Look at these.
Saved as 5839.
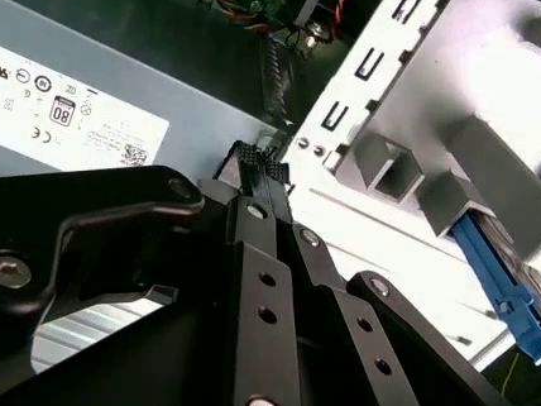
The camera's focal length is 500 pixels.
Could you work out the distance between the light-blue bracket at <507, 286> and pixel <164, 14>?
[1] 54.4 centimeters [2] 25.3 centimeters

[2]

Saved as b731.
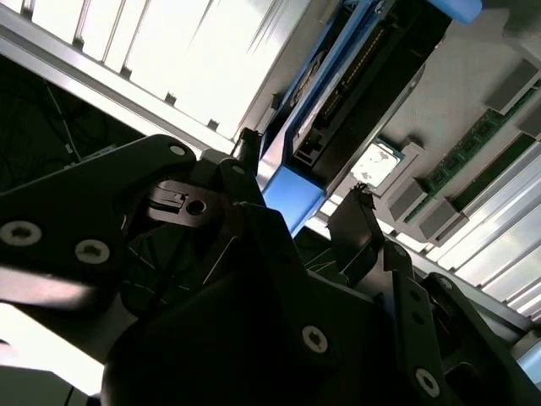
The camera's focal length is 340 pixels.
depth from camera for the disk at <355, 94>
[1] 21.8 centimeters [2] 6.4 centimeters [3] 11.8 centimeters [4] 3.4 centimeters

[3]

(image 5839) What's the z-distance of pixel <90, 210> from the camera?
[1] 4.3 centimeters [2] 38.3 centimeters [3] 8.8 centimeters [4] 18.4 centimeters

[3]

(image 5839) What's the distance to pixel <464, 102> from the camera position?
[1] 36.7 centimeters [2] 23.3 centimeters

[1]

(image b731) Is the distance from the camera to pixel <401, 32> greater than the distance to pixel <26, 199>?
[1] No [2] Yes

[2]

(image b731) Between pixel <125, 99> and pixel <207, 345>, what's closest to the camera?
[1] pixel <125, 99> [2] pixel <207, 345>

[2]

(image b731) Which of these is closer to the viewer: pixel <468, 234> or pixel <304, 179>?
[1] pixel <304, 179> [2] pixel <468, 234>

[1]

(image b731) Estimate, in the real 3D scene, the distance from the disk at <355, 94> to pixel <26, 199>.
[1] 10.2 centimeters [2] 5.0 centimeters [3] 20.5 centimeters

[1]

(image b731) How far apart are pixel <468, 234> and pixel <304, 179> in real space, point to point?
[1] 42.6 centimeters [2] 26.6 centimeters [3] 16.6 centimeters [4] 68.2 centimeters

[2]

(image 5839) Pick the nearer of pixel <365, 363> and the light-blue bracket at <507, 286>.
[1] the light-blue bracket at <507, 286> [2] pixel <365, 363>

[2]

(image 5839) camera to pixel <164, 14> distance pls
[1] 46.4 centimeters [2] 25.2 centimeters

[2]

